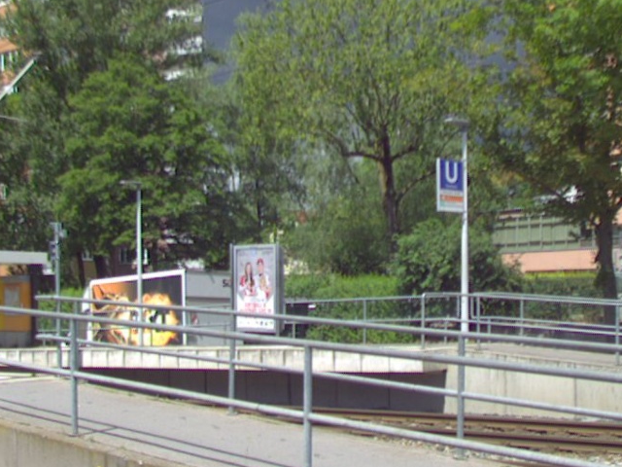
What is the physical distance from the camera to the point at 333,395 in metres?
17.8

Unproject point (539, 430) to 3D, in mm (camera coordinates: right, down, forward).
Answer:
(3189, 2674, 13424)

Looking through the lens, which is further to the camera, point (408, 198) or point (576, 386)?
point (408, 198)

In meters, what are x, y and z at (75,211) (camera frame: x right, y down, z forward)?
(-11.67, -1.04, 48.04)

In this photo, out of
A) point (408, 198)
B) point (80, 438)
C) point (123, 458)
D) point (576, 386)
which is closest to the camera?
point (123, 458)

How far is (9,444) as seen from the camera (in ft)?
24.8

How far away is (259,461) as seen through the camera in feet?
21.3

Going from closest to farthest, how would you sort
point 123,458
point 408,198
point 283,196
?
point 123,458 < point 408,198 < point 283,196

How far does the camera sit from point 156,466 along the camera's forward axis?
21.1ft

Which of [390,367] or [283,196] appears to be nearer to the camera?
[390,367]

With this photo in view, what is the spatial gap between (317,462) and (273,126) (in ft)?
95.8

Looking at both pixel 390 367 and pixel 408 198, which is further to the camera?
pixel 408 198

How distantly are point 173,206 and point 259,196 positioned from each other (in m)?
14.2

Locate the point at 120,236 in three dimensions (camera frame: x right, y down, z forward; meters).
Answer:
(-10.49, 0.22, 53.03)

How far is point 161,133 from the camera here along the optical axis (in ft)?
166

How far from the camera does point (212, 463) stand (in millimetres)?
6413

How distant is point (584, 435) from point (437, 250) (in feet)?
51.9

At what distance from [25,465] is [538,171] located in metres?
19.8

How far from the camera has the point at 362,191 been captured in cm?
4450

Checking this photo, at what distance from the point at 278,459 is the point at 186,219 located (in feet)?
145

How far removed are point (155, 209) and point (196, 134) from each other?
4410 millimetres

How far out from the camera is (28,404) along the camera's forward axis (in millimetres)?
8724

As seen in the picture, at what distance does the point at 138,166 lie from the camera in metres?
53.0
